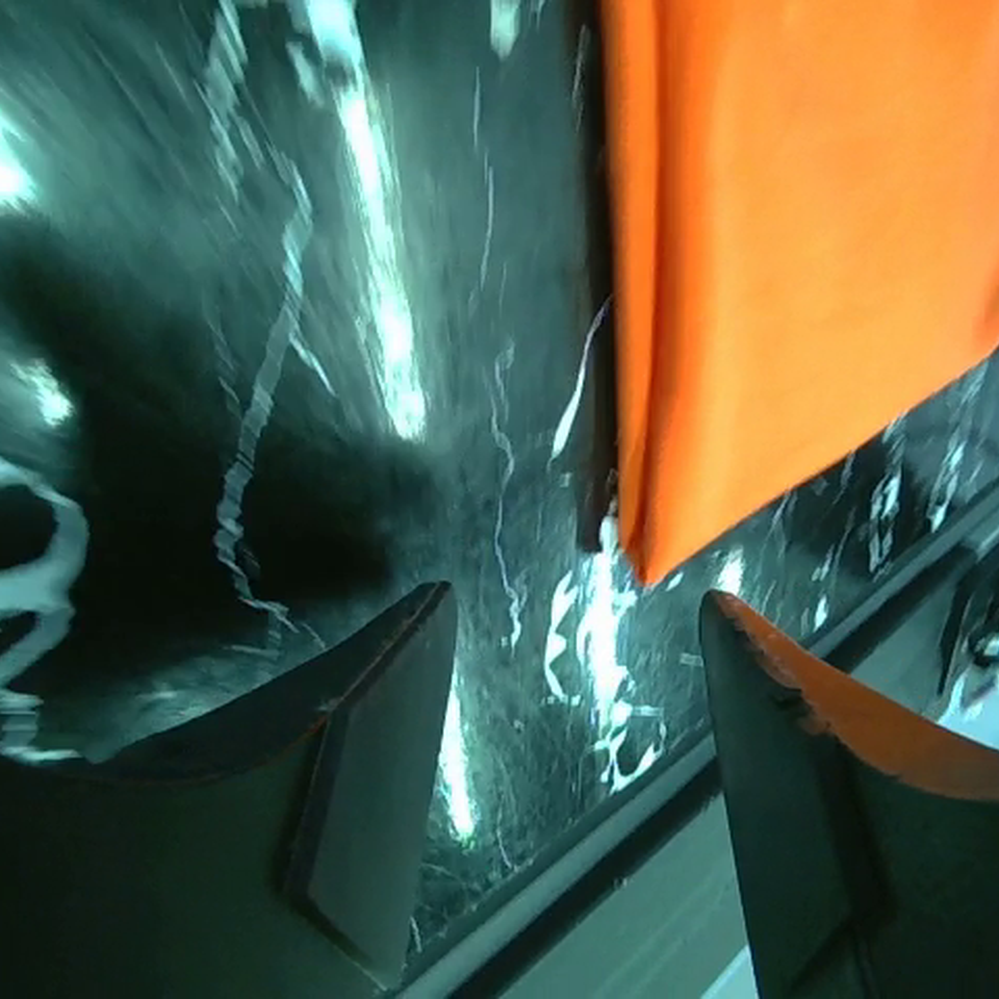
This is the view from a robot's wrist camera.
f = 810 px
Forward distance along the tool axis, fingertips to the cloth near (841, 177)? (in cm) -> 10.2 centimetres.
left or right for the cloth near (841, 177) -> Right.
